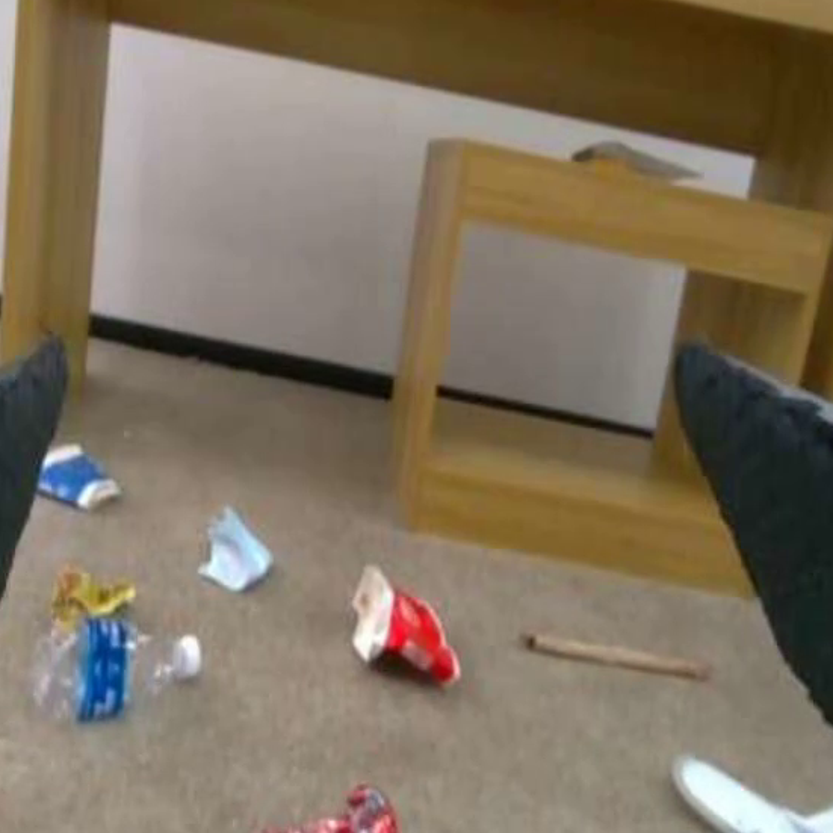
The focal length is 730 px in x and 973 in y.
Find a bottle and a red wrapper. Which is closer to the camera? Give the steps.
Bottle: at (91, 667), depth: about 70.5 cm
Red wrapper: at (398, 622), depth: about 83.4 cm
Compare the depths: 70.5 < 83.4
Closer: bottle
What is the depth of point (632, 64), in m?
1.404
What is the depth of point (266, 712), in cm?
76.0
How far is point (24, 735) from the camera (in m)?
0.674
